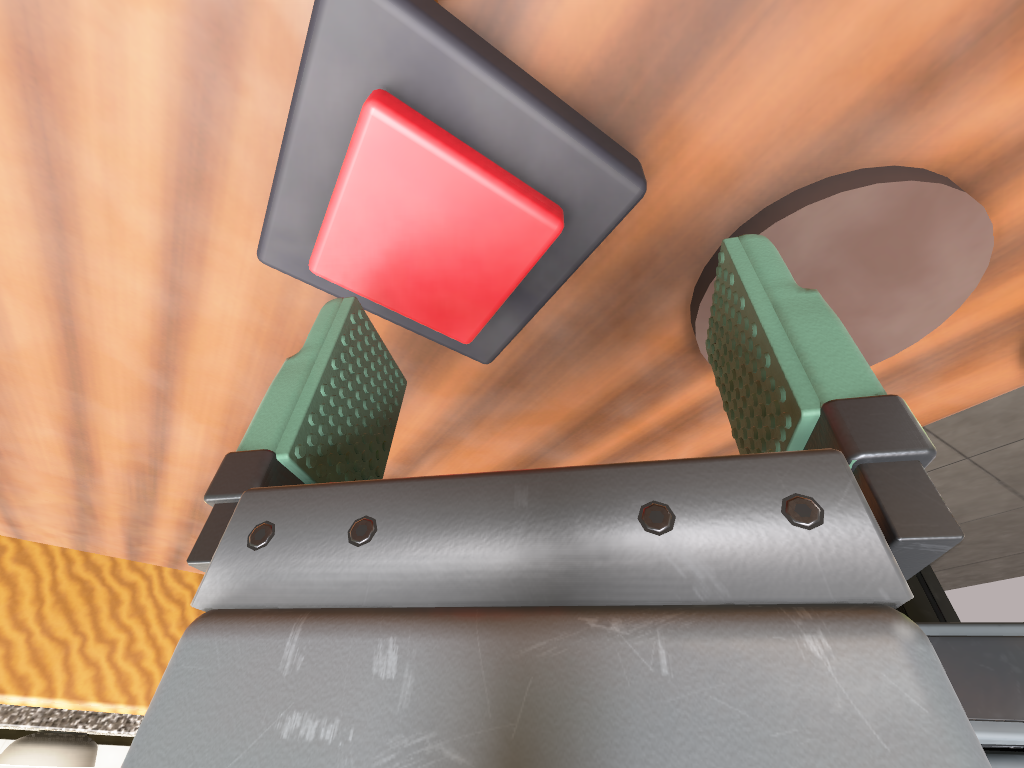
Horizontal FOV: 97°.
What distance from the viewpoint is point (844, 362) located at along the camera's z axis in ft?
0.252

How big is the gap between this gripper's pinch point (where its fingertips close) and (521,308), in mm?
38

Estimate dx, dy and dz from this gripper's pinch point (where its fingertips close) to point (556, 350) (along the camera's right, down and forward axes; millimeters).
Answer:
(14, 2, 81)

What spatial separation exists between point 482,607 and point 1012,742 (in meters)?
0.538

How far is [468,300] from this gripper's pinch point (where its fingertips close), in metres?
0.031

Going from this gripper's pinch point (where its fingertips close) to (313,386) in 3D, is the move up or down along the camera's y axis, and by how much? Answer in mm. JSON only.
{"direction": "down", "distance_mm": 18}

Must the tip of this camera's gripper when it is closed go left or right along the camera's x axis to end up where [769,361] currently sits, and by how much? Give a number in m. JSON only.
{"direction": "right", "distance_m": 0.041}

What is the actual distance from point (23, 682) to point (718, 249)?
50.22 inches

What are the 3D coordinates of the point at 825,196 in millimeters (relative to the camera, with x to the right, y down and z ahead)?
(98, -59, 141)

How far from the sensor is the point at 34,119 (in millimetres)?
143

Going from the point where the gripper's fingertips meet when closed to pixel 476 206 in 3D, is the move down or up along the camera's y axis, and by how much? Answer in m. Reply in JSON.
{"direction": "up", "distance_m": 0.031}

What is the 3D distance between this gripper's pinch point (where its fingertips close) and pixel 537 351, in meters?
0.082

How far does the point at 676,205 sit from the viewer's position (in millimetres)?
154

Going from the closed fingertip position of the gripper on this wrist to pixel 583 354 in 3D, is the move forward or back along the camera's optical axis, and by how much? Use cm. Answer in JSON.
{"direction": "forward", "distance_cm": 8.2}

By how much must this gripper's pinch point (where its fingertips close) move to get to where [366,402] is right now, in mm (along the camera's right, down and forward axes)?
(-47, 23, -7)

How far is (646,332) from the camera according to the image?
0.200 m

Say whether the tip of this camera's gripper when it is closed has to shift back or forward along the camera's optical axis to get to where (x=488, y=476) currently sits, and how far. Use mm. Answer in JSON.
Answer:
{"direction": "back", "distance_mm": 60}

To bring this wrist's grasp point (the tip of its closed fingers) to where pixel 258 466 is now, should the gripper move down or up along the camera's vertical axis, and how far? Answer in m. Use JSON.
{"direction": "down", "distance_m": 0.034}

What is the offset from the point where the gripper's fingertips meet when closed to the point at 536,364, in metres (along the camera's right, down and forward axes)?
(0.005, 0.008, 0.089)
